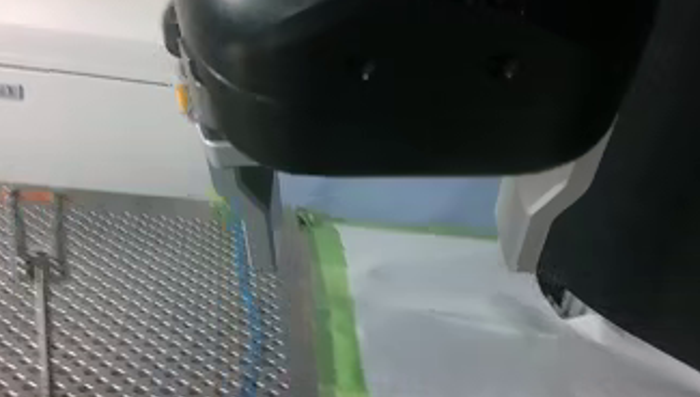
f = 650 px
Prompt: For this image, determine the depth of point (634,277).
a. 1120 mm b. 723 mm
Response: b

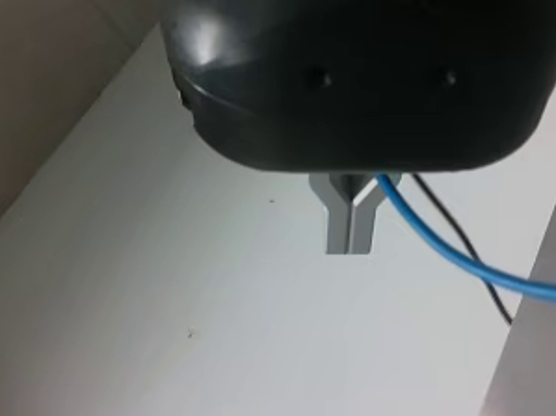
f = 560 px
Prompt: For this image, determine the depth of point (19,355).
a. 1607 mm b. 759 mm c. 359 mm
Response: a

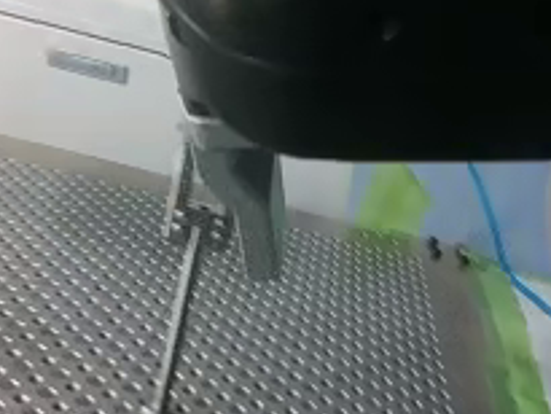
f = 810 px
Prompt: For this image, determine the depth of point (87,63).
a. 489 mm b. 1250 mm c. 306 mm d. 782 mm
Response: b

